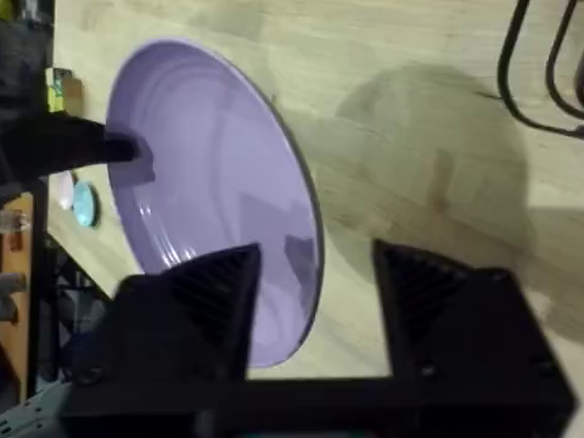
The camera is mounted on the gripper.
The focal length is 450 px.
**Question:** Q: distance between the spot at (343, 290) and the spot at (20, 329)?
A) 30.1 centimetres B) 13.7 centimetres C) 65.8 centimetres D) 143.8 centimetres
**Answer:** D) 143.8 centimetres

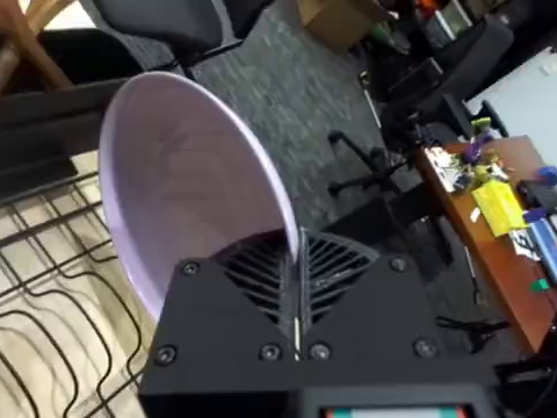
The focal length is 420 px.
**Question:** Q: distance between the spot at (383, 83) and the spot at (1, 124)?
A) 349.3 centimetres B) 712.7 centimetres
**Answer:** A) 349.3 centimetres

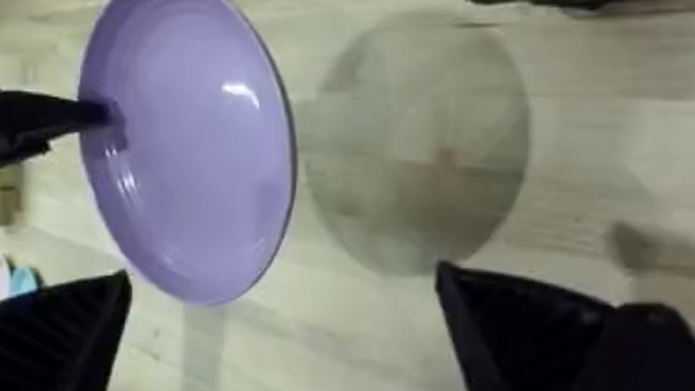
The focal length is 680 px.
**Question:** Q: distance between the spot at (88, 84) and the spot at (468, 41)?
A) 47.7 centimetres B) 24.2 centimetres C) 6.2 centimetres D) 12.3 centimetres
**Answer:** B) 24.2 centimetres

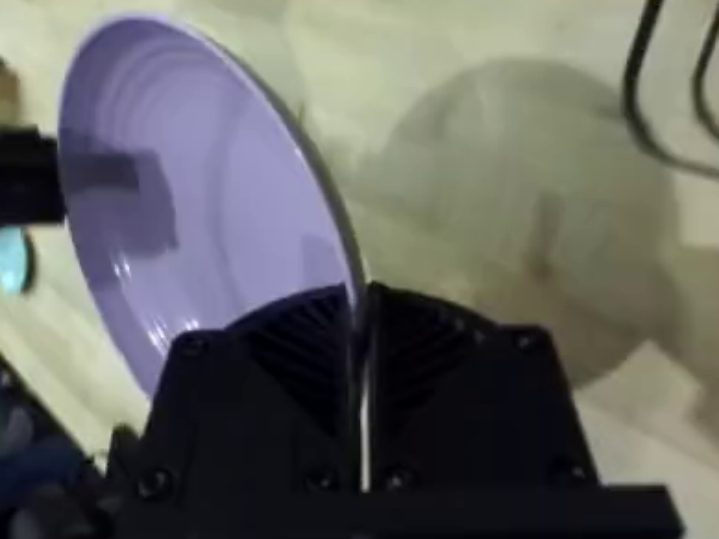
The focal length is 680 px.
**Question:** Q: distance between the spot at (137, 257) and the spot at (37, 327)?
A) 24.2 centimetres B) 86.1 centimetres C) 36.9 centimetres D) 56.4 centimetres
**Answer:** D) 56.4 centimetres

